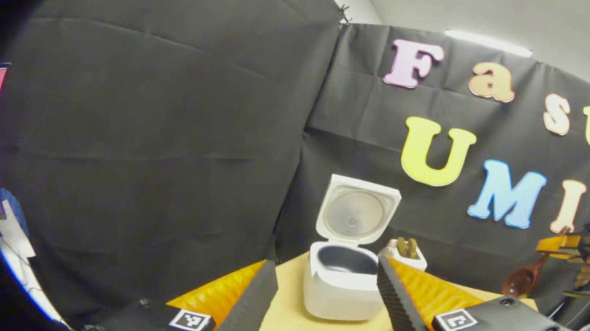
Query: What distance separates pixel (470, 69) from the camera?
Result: approx. 85.6 cm
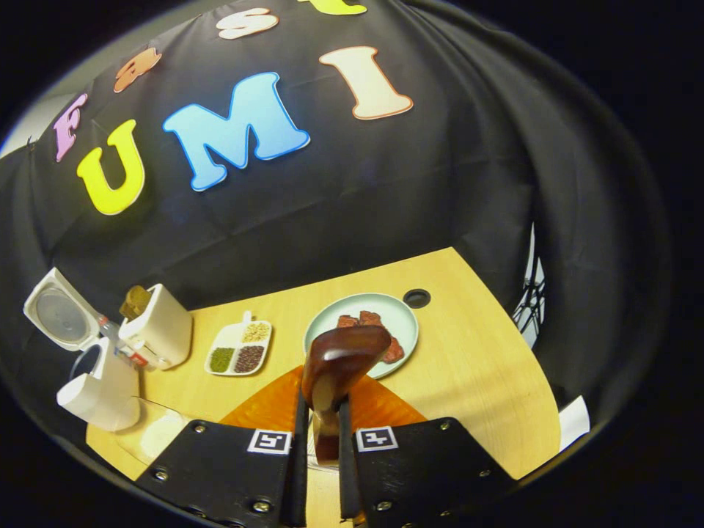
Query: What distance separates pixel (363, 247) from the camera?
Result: approx. 63.2 cm
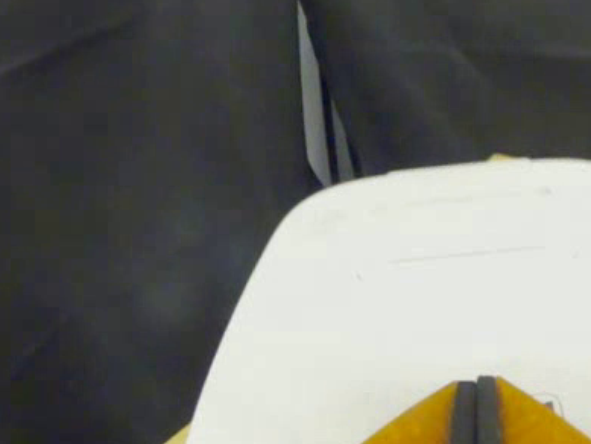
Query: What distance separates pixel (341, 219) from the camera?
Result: approx. 26.9 cm
